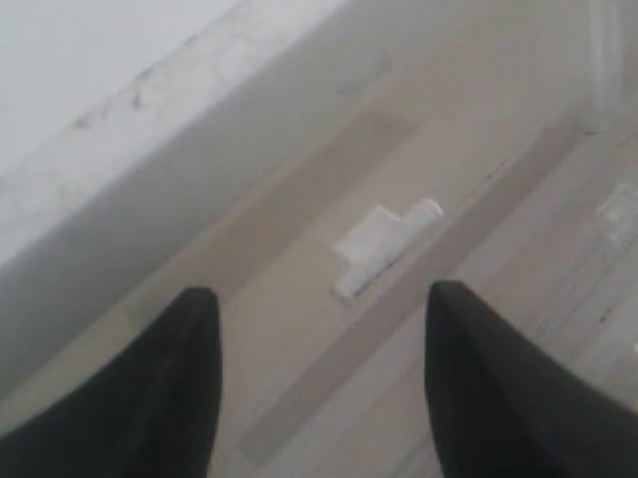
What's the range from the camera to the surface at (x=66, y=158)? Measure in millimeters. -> Depth: 101 mm.
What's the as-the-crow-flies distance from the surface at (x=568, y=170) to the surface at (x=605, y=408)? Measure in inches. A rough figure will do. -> Straight line: 6 in.
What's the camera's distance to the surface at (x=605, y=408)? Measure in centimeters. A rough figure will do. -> Close to 8 cm.
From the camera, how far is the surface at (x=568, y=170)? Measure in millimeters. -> Roughly 213 mm from the viewpoint.
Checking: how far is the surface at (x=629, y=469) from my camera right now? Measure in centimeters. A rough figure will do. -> I'd say 6 cm.
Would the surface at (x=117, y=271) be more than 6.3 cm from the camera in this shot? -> Yes
